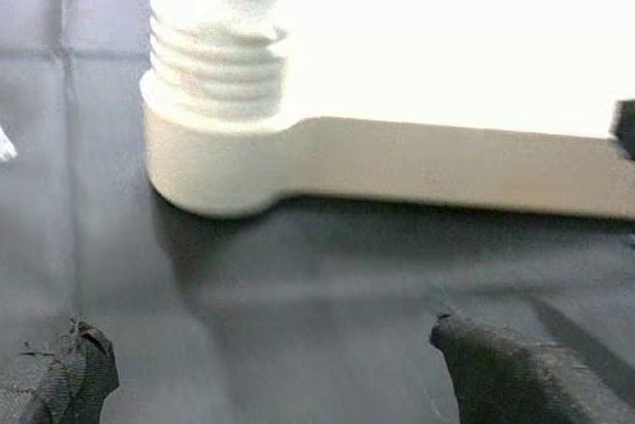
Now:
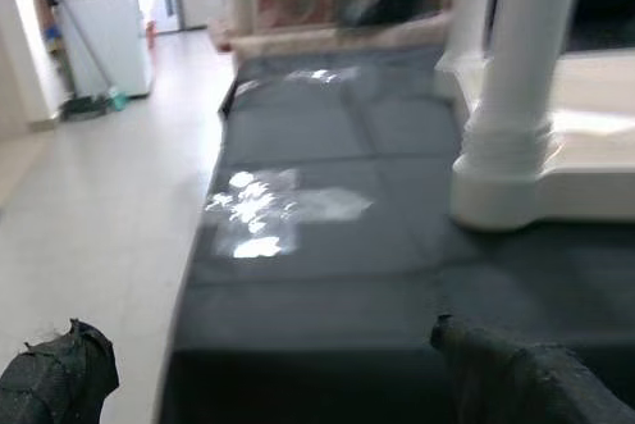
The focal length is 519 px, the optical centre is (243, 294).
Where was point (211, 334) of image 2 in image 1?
out of view
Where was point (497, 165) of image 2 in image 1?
[208, 95]
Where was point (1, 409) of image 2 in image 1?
on the gripper
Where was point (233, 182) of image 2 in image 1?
out of view
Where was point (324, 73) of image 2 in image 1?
out of view
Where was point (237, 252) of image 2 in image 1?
out of view
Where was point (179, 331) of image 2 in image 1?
out of view
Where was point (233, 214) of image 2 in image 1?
out of view
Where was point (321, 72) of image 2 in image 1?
out of view
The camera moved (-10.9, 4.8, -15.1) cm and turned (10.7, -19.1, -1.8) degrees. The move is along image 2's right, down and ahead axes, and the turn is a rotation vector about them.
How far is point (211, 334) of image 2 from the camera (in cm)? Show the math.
In image 1: out of view, so can't triangulate
Depth ≈ 27.4 cm
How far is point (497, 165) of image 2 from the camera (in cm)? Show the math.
In image 1: (208, 95)
Lens distortion: small
Without the rotation = (208, 95) rotated by (-10.7, 19.1, 1.8) degrees = (387, 198)
Disparity in x = 387 - 497 = -110 px
Pixels from centre = 387 - 243 = 144 px
Depth = (focal length * move right - pixels from centre * move ahead) / disparity = (519 * (-10.9) - 144 * (-15.1)) / (-110) = (-5657.1 - (-2174.4)) / (-110) = -3482.7 / (-110) = 31.7 cm
